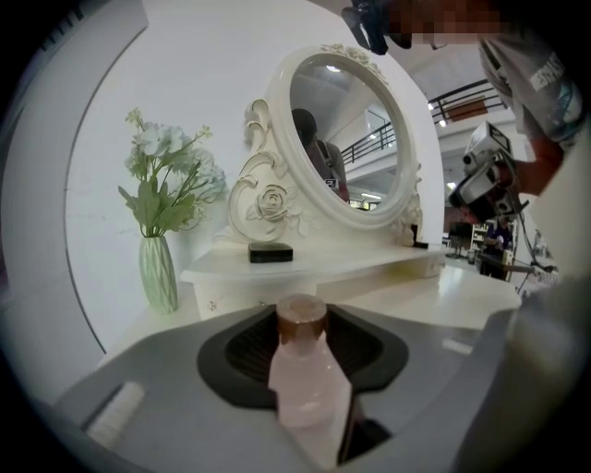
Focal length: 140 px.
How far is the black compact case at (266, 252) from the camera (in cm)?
20.2
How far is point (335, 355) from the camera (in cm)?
7.4
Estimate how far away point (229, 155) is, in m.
0.23
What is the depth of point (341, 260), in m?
0.24
